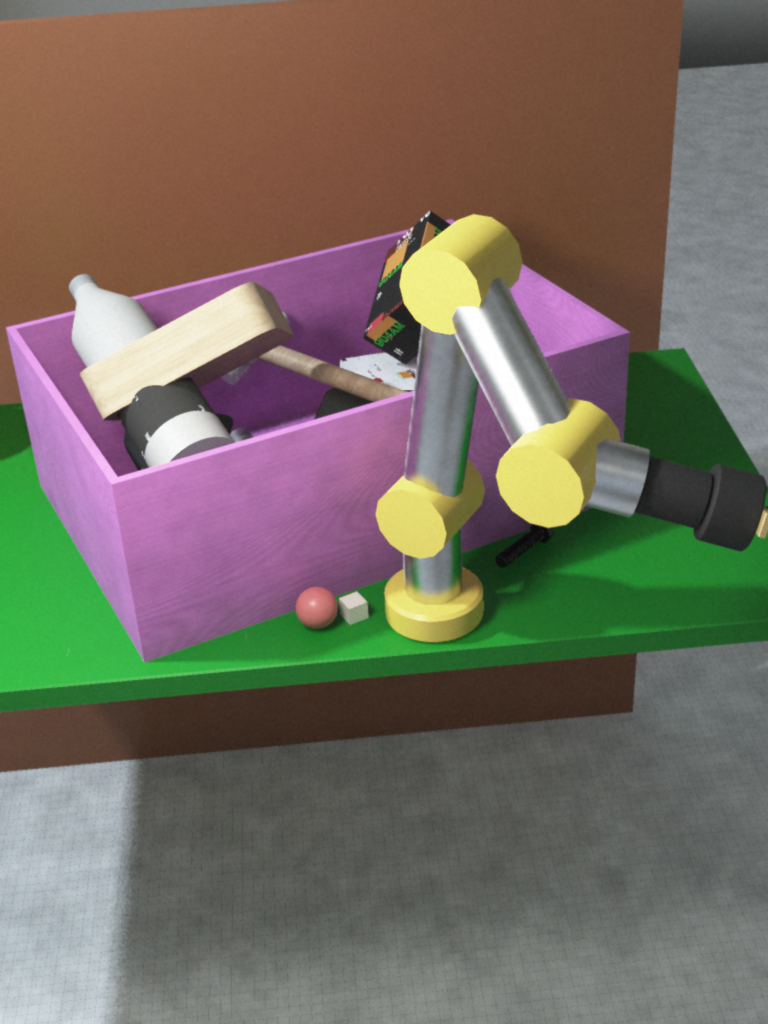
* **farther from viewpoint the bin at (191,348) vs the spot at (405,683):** The spot at (405,683)
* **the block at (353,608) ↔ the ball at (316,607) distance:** 0.04 meters
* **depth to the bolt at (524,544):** 1.54 meters
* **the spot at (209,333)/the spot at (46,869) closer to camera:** The spot at (209,333)
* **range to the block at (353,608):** 1.45 meters
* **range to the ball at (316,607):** 1.43 meters
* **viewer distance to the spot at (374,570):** 1.52 meters
